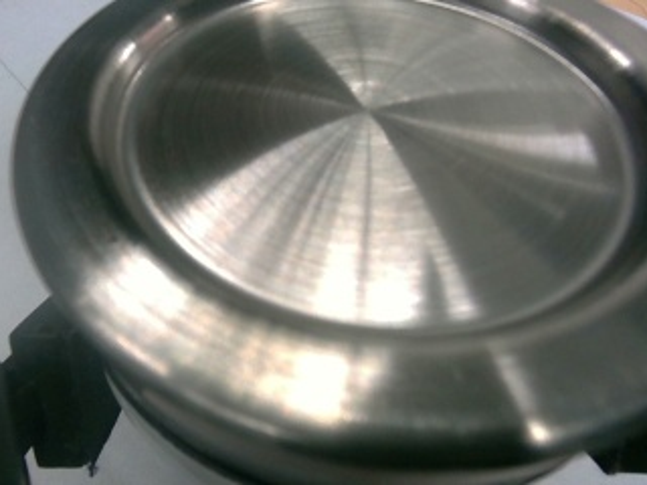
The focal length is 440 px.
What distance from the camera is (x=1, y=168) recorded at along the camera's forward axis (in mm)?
178

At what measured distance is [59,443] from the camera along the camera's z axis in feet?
0.23

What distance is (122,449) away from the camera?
0.12m

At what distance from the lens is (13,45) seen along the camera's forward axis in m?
0.23

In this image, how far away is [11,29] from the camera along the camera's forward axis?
239mm

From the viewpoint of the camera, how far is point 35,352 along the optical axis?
0.07 metres

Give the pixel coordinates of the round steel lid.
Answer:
(381,223)

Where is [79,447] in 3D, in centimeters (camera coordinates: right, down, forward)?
(-4.2, 3.5, 7.2)

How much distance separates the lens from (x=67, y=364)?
0.07m

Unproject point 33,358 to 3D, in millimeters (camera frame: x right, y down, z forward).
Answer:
(-47, 19, 66)

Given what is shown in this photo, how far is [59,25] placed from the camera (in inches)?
9.64
